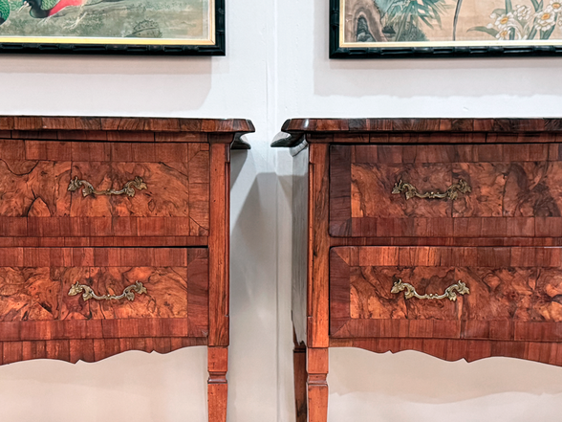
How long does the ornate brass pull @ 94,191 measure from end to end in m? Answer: 0.15 m.
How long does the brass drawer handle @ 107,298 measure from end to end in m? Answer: 0.15 m.
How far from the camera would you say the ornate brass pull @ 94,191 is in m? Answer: 1.66 m.
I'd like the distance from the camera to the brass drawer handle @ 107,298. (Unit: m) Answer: 1.68 m.
